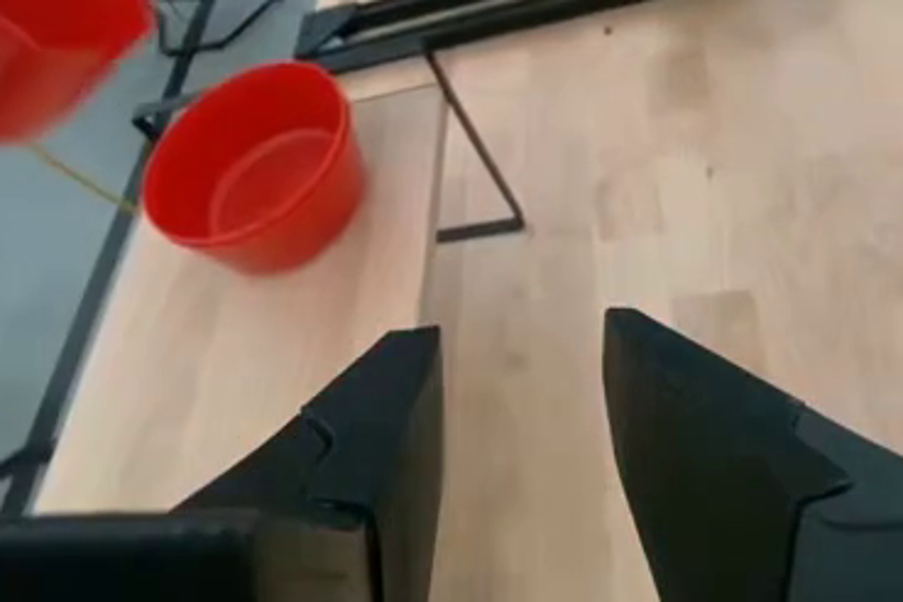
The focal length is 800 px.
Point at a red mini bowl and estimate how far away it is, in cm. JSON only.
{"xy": [255, 179], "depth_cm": 44.3}
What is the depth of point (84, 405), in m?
0.411
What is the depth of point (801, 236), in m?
0.484
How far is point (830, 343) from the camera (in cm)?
43.9
